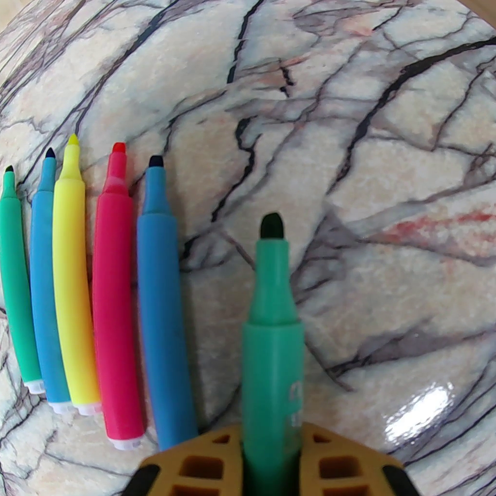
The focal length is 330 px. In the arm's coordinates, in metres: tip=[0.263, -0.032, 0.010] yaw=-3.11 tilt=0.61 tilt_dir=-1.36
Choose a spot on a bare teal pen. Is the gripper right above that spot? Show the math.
Bare teal pen: at (271, 314)
Going straight down, the gripper lands at: (280, 412)
Offset right in the image ≈ 0.001 m
Offset up in the image ≈ 0.033 m
Image right, in the arm's axes = (cos(yaw), sin(yaw)) = (cos(-3.11), sin(-3.11)) = (-1.000, -0.032)
Image up, in the arm's axes = (-sin(yaw), cos(yaw)) = (0.032, -1.000)
Move = offset right × image right + offset up × image up = 0.001 × (-1.000, -0.032) + 0.033 × (0.032, -1.000) = (0.000, -0.033) m
Target = tip + move = (0.263, -0.032) + (0.000, -0.033) = (0.263, -0.065) m
Distance to move = √(0.000² + (-0.033)²) = 0.033 m
Lined up (within 0.02 m)? 0.033 ≥ 0.02, so no
